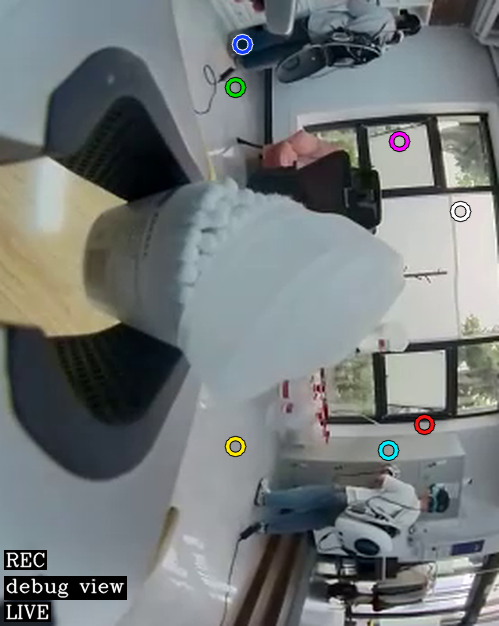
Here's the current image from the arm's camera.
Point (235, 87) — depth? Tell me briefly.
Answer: The distance from the camera to point (235, 87) is 6.6 ft.
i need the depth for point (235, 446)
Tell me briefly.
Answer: In this image, the depth of point (235, 446) is roughly 6.8 ft.
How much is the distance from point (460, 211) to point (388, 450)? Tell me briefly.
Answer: A string stretched from point (460, 211) to point (388, 450) would measure 8.7 ft.
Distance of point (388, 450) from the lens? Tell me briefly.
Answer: The estimated depth of point (388, 450) from the camera is 7.9 ft.
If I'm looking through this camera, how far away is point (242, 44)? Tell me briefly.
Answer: Point (242, 44) lies at roughly 5.7 ft from the camera.
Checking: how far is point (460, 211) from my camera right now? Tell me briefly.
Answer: In camera coordinates, point (460, 211) has a depth of 7.1 ft.
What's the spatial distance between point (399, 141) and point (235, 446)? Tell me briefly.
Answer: Straight-line distance, point (399, 141) to point (235, 446): 11.1 ft.
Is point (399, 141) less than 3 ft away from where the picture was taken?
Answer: No
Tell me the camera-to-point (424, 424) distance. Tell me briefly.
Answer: The camera is separated from point (424, 424) by 8.6 ft.
